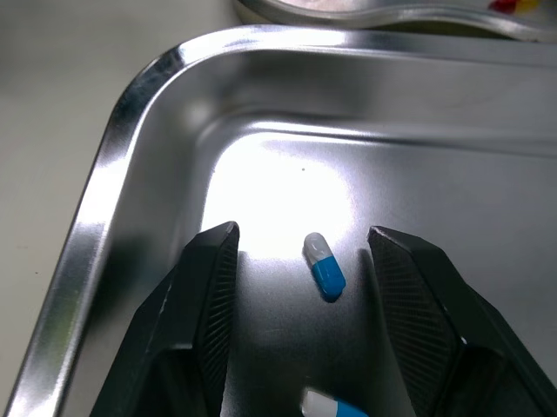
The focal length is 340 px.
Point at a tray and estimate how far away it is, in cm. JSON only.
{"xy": [289, 132], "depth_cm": 12.7}
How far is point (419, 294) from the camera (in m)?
0.070
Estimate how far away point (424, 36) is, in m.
0.112
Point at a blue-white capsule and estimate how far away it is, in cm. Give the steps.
Position in the image: (325, 269)
Opposite edges: (309, 235), (338, 297)
Span in the image = √((338 - 309)² + (297 - 235)²) = 68 px
Actual span ≈ 2.1 cm
Depth = focal length × actual span / span in the image = 340 × 2.1 / 68 = 10.5 cm
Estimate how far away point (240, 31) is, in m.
0.111
